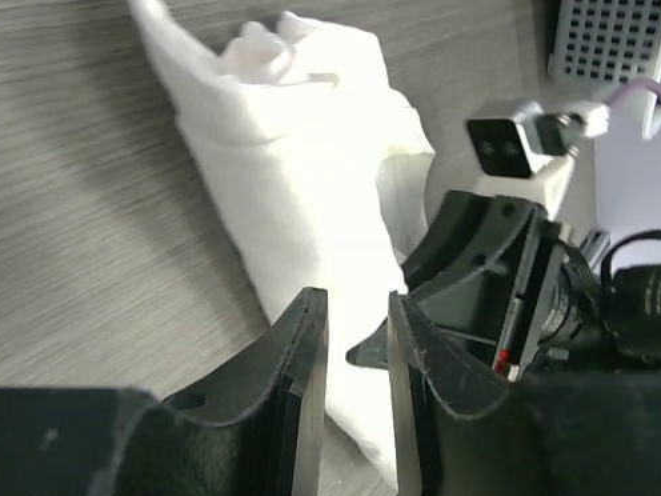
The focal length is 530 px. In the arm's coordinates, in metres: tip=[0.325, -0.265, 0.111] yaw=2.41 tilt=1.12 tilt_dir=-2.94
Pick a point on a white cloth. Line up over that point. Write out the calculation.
White cloth: pixel (315, 155)
Going straight down, the gripper lands at: (168, 273)
Offset right in the image: about 0.031 m
Offset up in the image: about 0.046 m
Image right, in the arm's axes = (cos(yaw), sin(yaw)) = (cos(2.41), sin(2.41)) = (-0.744, 0.668)
Image up, in the arm's axes = (-sin(yaw), cos(yaw)) = (-0.668, -0.744)
Move = offset right * image right + offset up * image up = 0.031 * (-0.744, 0.668) + 0.046 * (-0.668, -0.744) = (-0.054, -0.014) m
Goal = tip + move = (0.325, -0.265) + (-0.054, -0.014) = (0.271, -0.279) m
Distance to move = sqrt((-0.054)^2 + (-0.014)^2) = 0.056 m
Lined up before the move (within 0.02 m)? 0.056 >= 0.02, so no
